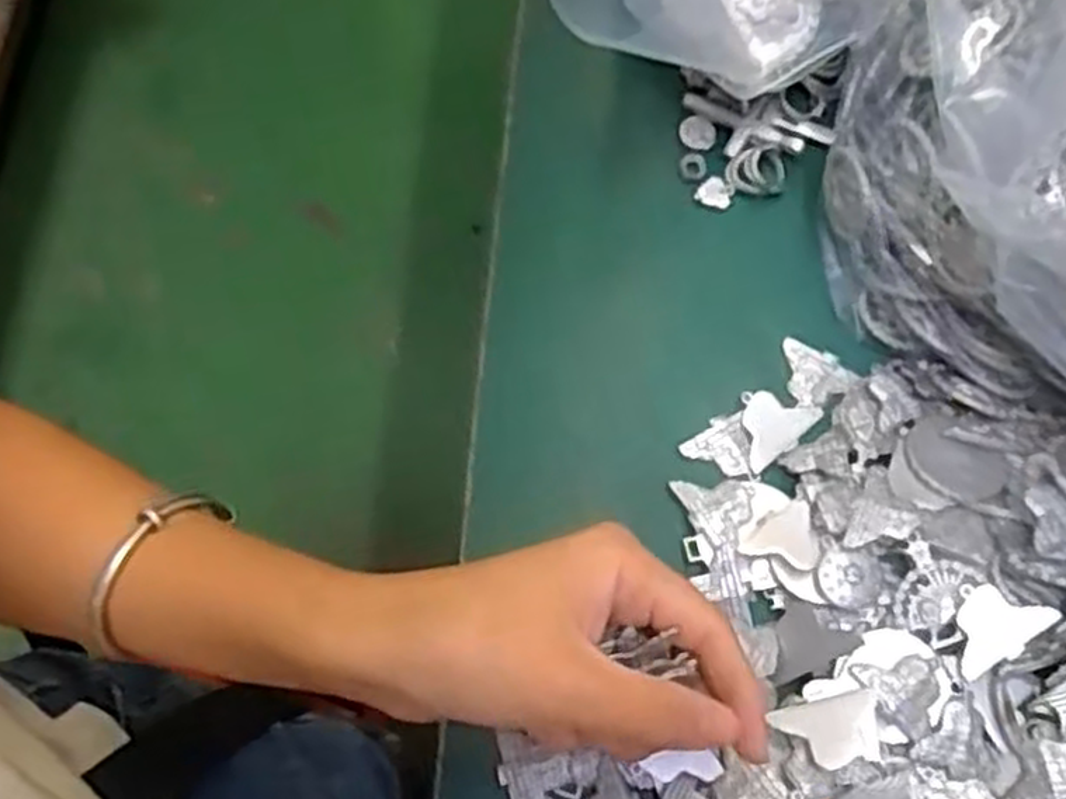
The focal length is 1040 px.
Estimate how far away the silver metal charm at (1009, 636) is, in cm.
35.0
